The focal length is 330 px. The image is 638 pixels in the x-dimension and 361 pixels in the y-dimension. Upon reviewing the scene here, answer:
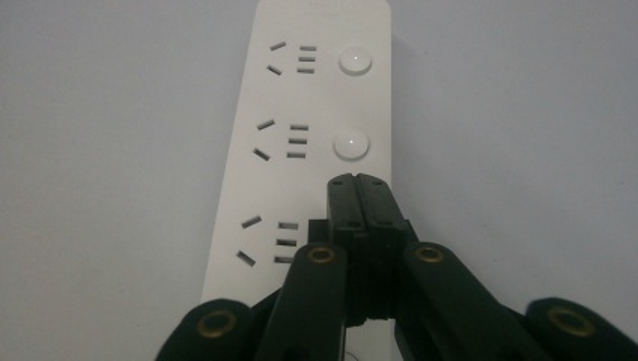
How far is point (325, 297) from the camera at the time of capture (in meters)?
0.060

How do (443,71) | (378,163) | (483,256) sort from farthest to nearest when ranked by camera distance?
(443,71), (483,256), (378,163)

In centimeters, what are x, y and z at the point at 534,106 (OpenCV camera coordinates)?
(11.7, -4.1, 17.4)

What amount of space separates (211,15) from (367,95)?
12.1cm

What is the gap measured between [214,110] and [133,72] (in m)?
0.056

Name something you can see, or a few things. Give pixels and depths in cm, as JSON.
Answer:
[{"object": "round white button", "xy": [351, 143], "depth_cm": 12.8}]

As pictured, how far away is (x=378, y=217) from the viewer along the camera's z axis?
3.10 inches

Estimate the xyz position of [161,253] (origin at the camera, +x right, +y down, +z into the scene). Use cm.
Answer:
(-7.1, 3.3, 14.9)

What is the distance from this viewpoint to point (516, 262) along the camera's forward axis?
147 millimetres

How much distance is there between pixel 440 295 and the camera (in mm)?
60

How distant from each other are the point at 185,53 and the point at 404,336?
183 mm

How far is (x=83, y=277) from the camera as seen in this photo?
0.479ft

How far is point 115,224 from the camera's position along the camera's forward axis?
154mm

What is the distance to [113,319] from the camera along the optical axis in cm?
14.0

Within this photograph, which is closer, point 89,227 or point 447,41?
point 89,227

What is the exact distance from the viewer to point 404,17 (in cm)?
19.5

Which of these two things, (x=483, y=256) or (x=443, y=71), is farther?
(x=443, y=71)

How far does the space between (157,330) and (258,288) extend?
0.063 m
